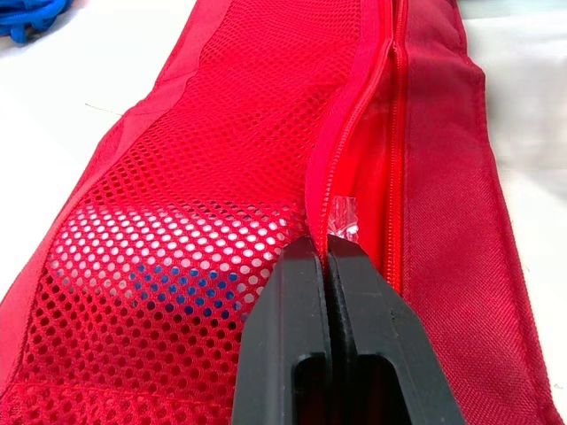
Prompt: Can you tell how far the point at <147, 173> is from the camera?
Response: about 12.7cm

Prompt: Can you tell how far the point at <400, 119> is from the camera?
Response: about 13.7cm

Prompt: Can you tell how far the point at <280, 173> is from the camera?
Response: about 11.5cm

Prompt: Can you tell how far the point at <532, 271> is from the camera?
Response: about 11.0cm

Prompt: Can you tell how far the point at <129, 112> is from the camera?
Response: about 17.6cm

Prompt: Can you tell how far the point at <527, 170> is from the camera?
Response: about 13.2cm

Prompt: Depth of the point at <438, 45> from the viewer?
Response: about 16.2cm

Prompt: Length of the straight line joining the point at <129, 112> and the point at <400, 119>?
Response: about 13.1cm

